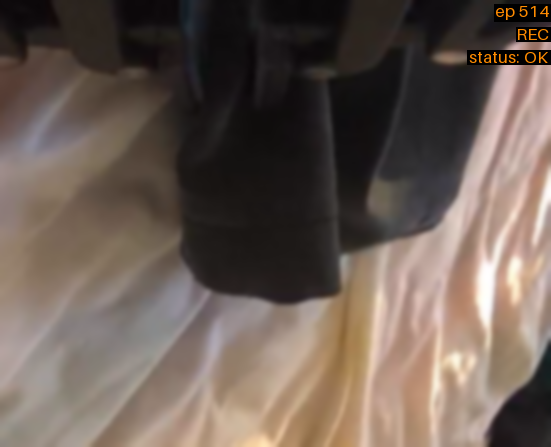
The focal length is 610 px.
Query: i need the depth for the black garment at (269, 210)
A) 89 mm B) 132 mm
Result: B) 132 mm
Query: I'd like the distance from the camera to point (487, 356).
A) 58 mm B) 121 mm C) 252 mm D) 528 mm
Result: D) 528 mm
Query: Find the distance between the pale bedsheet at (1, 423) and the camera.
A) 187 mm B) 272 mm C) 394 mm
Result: A) 187 mm
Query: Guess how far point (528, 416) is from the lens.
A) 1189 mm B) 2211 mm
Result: A) 1189 mm
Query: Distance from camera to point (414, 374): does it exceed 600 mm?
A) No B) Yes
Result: A) No
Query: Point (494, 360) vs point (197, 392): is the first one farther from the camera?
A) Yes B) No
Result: A) Yes
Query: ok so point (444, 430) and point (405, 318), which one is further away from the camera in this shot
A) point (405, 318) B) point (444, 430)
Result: B) point (444, 430)
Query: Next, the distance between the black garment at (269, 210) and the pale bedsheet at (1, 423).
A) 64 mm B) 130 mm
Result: B) 130 mm
